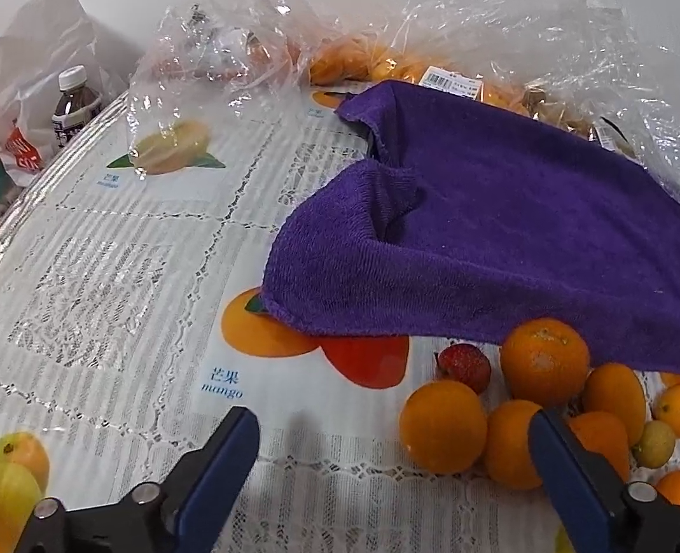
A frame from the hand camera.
### As seen in the photo, which lies farther from the camera: the spot at pixel (77, 466) or the spot at pixel (72, 179)?
the spot at pixel (72, 179)

### Let me know the depth of the spot at pixel (98, 113). No need to be exact. Spell it out.
thirty-three centimetres

### Let me know the depth of the spot at pixel (400, 258). No need to be exact. Spell it out.
sixteen centimetres

### Please compute the straight-line distance between the spot at pixel (396, 46) and the spot at pixel (72, 179). No need to be exact. Spell it out.
thirty-two centimetres

### If you measured from the camera, would the spot at pixel (396, 46) or the spot at pixel (572, 176) be closer?
the spot at pixel (572, 176)

### The spot at pixel (306, 511) is less than 6 centimetres from camera, true? Yes or no?
no

